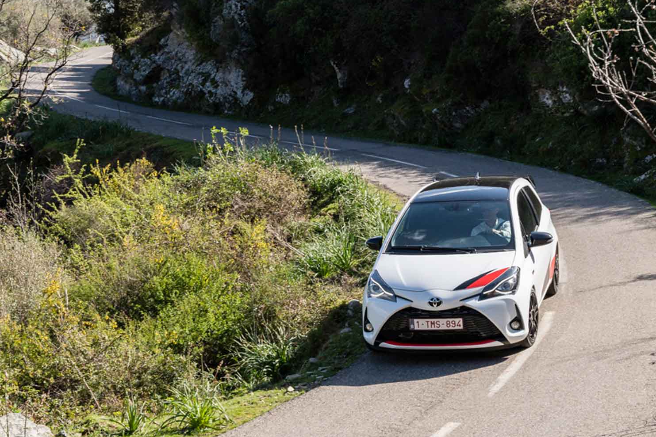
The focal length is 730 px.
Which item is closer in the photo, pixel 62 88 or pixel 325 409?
pixel 325 409

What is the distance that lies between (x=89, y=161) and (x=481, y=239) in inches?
833

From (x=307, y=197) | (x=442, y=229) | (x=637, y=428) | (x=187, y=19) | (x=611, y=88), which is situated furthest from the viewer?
(x=187, y=19)

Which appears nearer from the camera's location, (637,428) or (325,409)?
(637,428)

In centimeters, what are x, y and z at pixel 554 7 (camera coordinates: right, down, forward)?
(707, -660, 2274)

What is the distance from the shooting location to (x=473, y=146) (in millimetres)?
24565

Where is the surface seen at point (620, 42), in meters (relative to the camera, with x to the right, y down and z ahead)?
(7.61, -4.59, 18.94)

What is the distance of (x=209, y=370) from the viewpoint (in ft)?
33.4

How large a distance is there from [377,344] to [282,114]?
89.0ft

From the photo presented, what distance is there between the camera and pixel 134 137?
94.8 feet

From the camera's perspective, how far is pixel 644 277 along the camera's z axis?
10.6 metres

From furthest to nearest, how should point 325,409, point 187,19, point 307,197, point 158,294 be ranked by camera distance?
point 187,19 > point 307,197 > point 158,294 > point 325,409

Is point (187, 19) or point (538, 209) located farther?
point (187, 19)

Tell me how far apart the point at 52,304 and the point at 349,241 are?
5233mm

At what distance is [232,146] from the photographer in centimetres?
1711

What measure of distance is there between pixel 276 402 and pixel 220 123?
27.6 meters

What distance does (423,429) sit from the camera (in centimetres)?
665

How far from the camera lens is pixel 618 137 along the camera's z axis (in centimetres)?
1959

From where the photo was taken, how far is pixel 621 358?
25.4ft

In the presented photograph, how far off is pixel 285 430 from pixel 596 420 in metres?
2.86

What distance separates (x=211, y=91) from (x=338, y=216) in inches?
984

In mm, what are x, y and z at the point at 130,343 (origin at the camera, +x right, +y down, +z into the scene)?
(-2666, 1698, 9883)

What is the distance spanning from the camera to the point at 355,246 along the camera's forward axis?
43.4 feet
